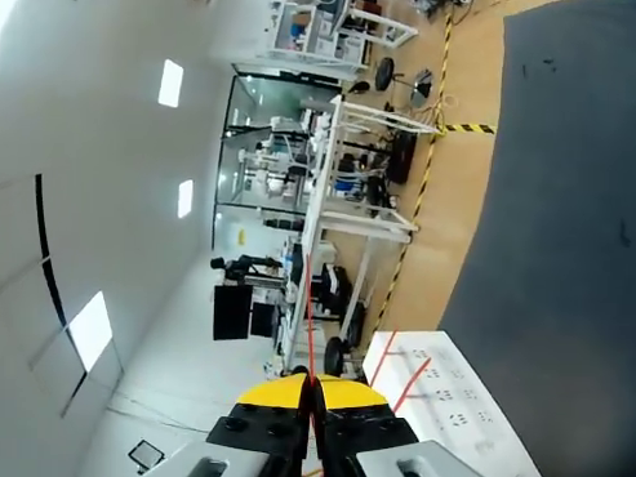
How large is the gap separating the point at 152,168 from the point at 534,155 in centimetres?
365.3

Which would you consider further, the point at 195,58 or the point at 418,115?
the point at 195,58

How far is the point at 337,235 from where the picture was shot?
4123 millimetres

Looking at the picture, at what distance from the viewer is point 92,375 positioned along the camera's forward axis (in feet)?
5.578

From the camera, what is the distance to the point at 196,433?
1.939 m

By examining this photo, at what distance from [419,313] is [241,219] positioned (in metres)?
4.729

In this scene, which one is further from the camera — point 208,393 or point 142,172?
point 142,172

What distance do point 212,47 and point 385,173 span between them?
3587mm

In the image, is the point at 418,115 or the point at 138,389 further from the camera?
the point at 138,389

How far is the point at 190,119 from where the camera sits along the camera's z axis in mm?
3718

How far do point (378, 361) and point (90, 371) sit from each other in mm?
2888

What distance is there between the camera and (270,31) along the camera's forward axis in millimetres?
3253

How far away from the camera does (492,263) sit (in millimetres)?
269

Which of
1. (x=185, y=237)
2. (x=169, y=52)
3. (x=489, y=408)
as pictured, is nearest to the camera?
(x=489, y=408)

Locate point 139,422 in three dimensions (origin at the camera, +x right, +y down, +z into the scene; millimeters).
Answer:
(-1790, 1801, 1814)

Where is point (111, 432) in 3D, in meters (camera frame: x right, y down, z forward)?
(-2.036, 1.854, 1.552)

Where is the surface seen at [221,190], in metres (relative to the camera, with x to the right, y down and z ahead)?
(-2.070, -1.064, 5.549)

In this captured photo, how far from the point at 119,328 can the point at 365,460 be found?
3369 mm

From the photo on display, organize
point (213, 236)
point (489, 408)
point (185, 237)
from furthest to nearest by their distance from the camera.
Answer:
point (213, 236), point (185, 237), point (489, 408)

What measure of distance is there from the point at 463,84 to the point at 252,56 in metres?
3.586

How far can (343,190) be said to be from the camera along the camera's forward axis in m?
3.175

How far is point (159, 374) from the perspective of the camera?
250.2 centimetres

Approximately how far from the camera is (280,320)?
2.427 meters
